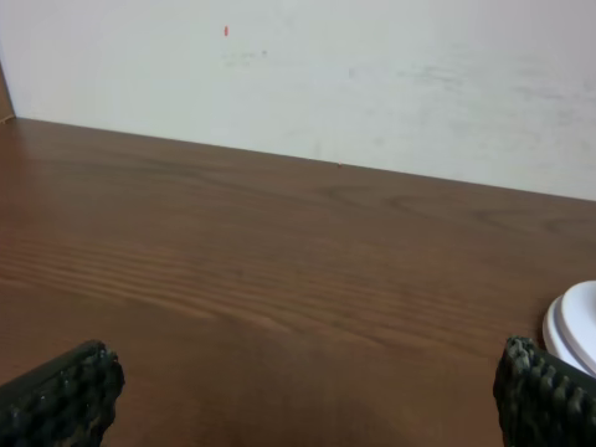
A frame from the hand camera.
**Question:** Give me the range from the camera to the spot at pixel (416, 314). Report lengths in centimetres.
**Answer:** 35.0 cm.

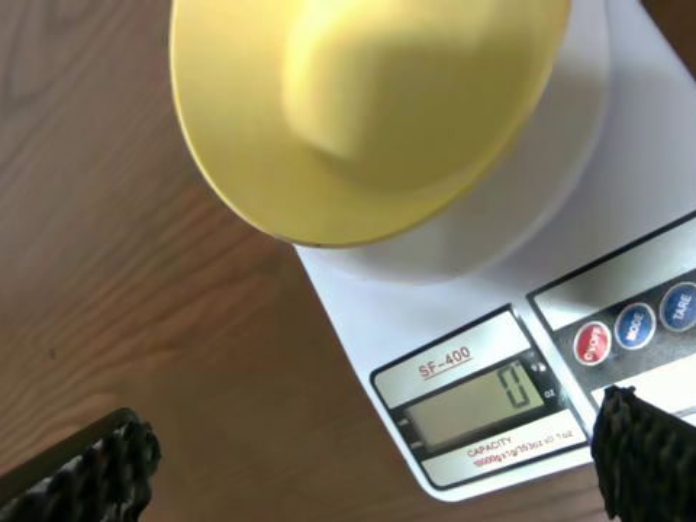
**Question:** Give me the range from the camera to the spot at pixel (677, 341). Report lengths in centimetres.
**Answer:** 14.0 cm.

